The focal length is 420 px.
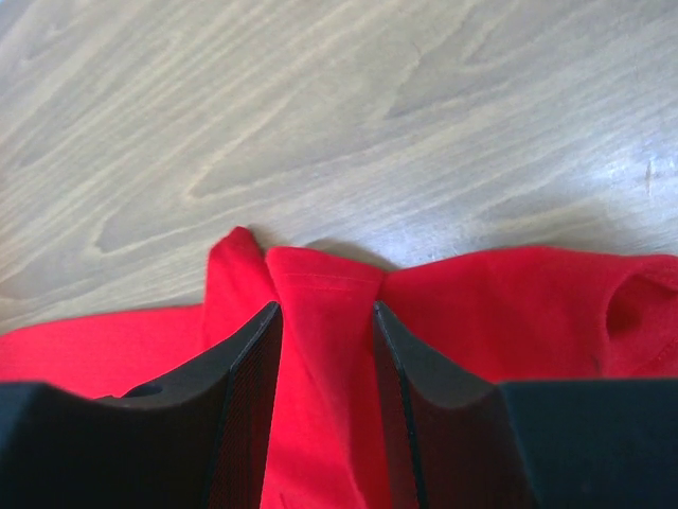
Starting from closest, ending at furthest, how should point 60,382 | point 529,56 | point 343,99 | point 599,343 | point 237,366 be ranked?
point 237,366
point 599,343
point 529,56
point 343,99
point 60,382

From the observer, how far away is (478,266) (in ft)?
0.530

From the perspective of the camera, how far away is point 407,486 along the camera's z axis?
74 mm

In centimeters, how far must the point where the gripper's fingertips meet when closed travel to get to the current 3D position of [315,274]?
3.9

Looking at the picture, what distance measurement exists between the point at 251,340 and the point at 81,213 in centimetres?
27.9

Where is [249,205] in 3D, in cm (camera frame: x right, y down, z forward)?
(-5.2, -2.9, 23.5)

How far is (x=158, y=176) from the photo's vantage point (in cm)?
27.0

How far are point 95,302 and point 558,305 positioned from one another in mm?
313

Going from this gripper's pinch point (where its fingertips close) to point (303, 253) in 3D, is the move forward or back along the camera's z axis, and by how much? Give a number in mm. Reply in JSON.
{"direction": "forward", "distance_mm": 42}

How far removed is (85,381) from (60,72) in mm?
240

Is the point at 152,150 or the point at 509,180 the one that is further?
the point at 152,150

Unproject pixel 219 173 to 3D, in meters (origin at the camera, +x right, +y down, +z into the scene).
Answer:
(-0.072, -0.049, 0.245)

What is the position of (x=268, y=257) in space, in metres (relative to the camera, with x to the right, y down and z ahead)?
(-0.035, 0.000, 0.200)

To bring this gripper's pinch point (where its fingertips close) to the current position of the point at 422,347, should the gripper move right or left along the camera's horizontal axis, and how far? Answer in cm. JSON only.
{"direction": "right", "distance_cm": 2.5}

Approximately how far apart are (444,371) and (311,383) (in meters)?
0.126

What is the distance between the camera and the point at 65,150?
320mm

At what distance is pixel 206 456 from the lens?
0.068m

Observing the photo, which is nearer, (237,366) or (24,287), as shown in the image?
(237,366)

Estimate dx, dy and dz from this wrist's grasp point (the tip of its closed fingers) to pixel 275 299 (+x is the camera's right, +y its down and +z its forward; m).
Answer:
(-0.026, 0.001, 0.054)

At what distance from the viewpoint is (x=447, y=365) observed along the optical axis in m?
0.089

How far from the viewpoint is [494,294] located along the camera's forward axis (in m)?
0.157

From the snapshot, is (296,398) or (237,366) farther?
(296,398)

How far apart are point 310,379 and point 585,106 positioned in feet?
0.536

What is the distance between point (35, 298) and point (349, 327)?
0.320 meters

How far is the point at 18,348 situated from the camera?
37.0cm

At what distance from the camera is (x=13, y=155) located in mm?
358

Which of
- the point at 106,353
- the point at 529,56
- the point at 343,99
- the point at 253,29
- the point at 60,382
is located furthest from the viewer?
the point at 60,382
